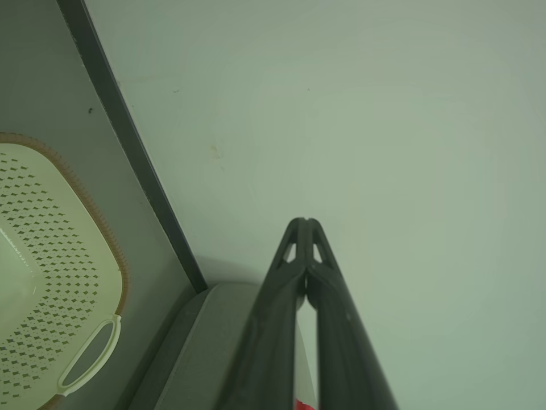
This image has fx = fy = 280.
The spot at pixel <348, 114> has a depth from the camera of 0.322 m.
The spot at pixel <471, 121> has a depth from the camera of 0.279 m.
The spot at pixel <383, 170> has a depth from the camera of 0.337 m.
The spot at pixel <495, 315> has a depth from the camera of 0.378 m.
The spot at pixel <236, 90> has a depth from the camera of 0.352 m.
The spot at pixel <411, 327> has a depth from the camera of 0.441 m.
In this image, the depth of the spot at pixel <513, 356> is roughly 0.418 m.
A straight line from the spot at pixel <348, 114> to the spot at pixel <471, 121> would be 0.135 m long.
